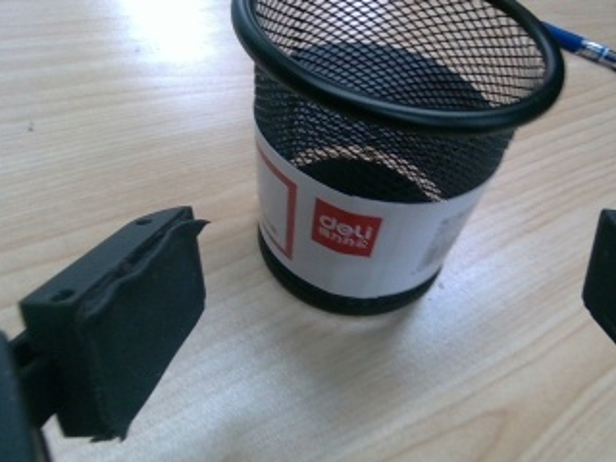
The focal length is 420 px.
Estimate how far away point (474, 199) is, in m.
0.126
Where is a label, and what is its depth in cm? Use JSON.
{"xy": [362, 245], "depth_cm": 12.9}
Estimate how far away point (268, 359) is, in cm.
15.0
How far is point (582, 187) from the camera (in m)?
0.237
